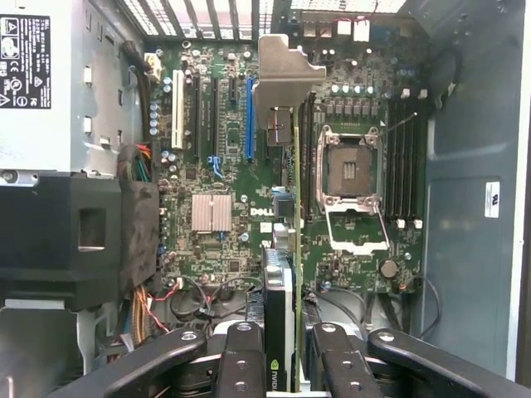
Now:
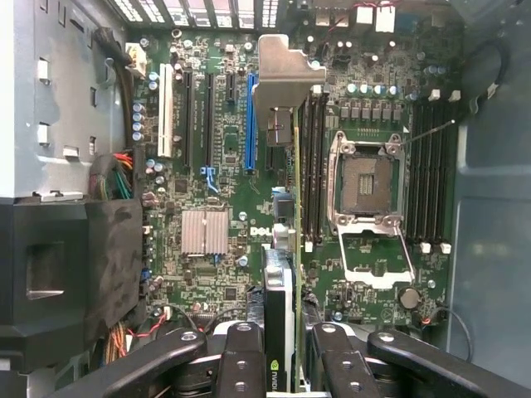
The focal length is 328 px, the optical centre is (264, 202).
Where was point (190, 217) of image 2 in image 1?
[199, 200]
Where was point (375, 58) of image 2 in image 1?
[354, 63]
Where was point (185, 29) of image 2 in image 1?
[193, 41]
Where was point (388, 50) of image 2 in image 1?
[366, 57]
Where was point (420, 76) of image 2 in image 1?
[393, 78]
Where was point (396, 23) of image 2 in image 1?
[370, 34]
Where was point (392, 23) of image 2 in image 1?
[367, 34]
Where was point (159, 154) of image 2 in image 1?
[173, 146]
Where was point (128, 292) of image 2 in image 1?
[148, 260]
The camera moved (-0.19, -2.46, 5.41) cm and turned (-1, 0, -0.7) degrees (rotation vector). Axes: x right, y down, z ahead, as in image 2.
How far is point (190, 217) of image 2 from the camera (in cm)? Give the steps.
In image 1: (199, 200)
Lens distortion: small
Without the rotation = (199, 200) rotated by (1, 0, 0.7) degrees = (199, 193)
Parallax in y = 193 - 217 = -24 px
Pixels from centre = 193 - 202 = -9 px
Depth = (focal length * move down - pixels from centre * move ahead) / parallax = (328 * (-2.46) - (-9) * 5.41) / (-24) = (-806.88 - (-48.69)) / (-24) = -758.19 / (-24) = 31.6 cm
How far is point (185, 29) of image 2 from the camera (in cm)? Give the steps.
In image 1: (193, 41)
Lens distortion: small
Without the rotation = (193, 41) rotated by (1, 0, 0.7) degrees = (194, 33)
Parallax in x = 194 - 185 = 9 px, too small to triangulate
Depth by eye: about 31.3 cm
